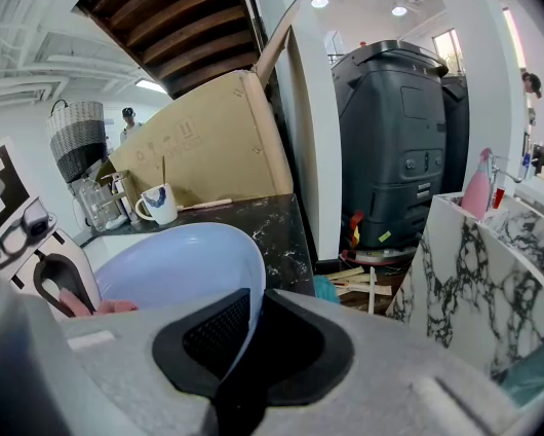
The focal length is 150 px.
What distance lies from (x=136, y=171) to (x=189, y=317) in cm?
51.4

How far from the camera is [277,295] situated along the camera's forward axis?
98 mm

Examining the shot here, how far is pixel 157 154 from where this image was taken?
0.326 m

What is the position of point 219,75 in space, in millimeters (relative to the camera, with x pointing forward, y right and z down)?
(1365, -583, -1676)

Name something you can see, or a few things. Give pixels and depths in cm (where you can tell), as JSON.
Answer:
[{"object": "plate", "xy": [175, 261], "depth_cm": 18.9}, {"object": "cloth", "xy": [109, 307]}]

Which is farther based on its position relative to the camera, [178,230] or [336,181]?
[336,181]

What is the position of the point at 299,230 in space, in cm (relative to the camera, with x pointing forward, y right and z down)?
(23.7, 4.2, 2.0)

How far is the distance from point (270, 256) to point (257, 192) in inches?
8.84

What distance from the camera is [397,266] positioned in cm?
72.4

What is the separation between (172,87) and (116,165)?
194.7 cm

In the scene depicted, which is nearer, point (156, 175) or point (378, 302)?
point (156, 175)

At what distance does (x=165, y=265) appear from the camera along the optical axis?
184 millimetres

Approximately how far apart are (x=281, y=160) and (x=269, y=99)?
80.25 inches

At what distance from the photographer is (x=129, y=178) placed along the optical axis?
1.209 ft

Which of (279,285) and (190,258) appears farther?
(190,258)

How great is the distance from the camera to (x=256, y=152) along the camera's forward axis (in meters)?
0.324

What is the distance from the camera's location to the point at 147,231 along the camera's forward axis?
0.329 meters

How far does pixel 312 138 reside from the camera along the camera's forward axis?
529 millimetres
